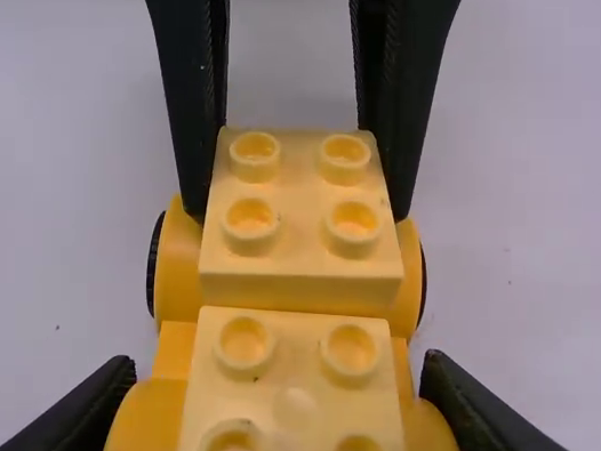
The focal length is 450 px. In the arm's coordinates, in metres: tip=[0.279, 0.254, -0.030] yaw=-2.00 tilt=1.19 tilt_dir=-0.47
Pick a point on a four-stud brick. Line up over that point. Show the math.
Four-stud brick: at (301, 264)
Going straight down, the gripper lands at: (275, 379)
Error right in the image ≈ 0.001 m
Error up in the image ≈ 0.005 m
Image right, in the arm's axes = (cos(yaw), sin(yaw)) = (cos(-2.00), sin(-2.00)) = (-0.416, -0.909)
Image up, in the arm's axes = (-sin(yaw), cos(yaw)) = (0.909, -0.416)
Move = error right × image right + error up × image up = 0.001 × (-0.416, -0.909) + 0.005 × (0.909, -0.416) = (0.004, -0.003) m
Goal = tip + move = (0.279, 0.254) + (0.004, -0.003) = (0.283, 0.251) m
Distance to move = √(0.004² + (-0.003)²) = 0.005 m
Lined up to begin with (within 0.02 m)? 0.005 < 0.02, so yes
